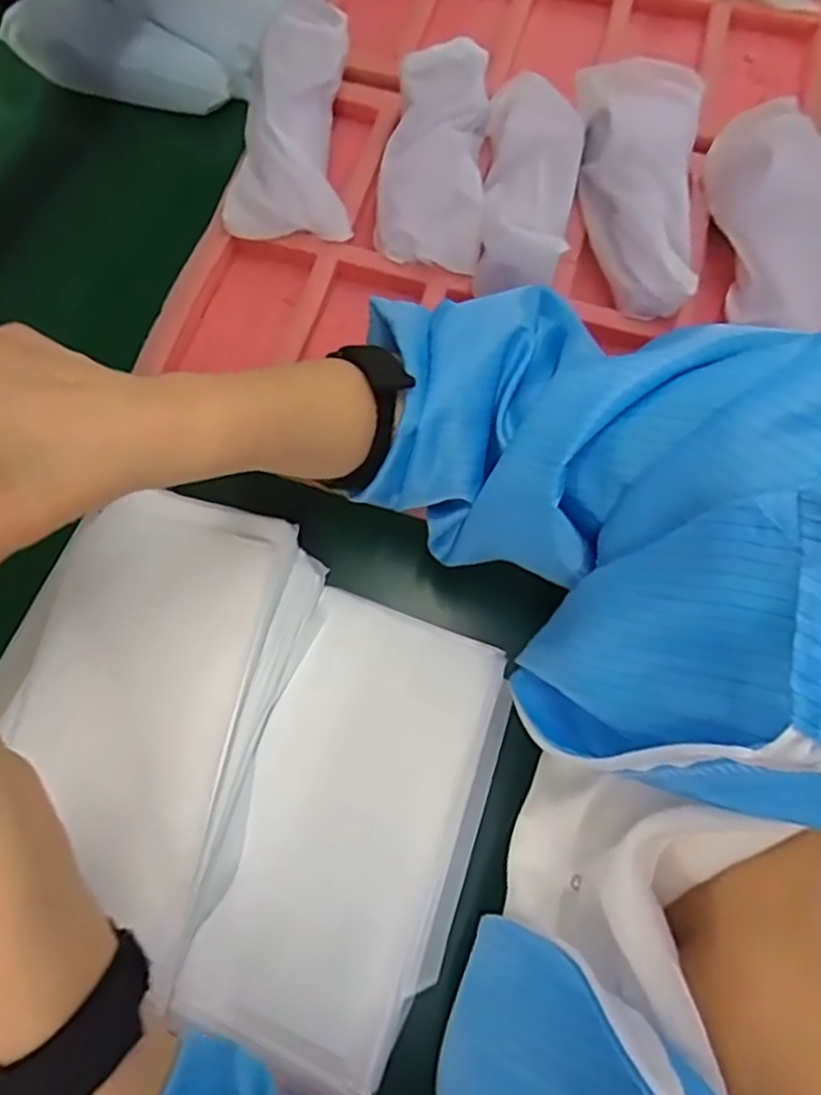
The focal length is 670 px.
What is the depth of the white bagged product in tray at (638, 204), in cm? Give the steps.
Edge pixels: (638, 58), (638, 318)
True size ≈ 18.3 cm
Apparent size = 318 - 58 = 260 px
Distance from the camera = focal length × true size / apparent size = 670 × 18.3 / 260 = 47.2 cm
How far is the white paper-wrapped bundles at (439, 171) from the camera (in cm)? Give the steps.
Edge pixels: (460, 37), (445, 270)
True size ≈ 16.7 cm
Apparent size = √((460 - 445)² + (270 - 37)²) = 233 px
Distance from the camera = focal length × true size / apparent size = 670 × 16.7 / 233 = 48.0 cm
